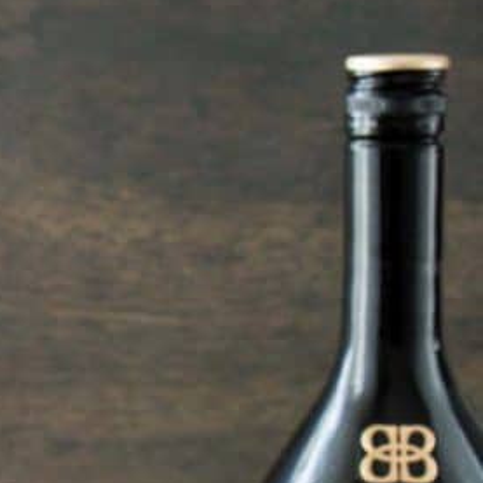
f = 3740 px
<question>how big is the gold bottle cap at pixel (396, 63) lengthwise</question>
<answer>0.1 feet</answer>
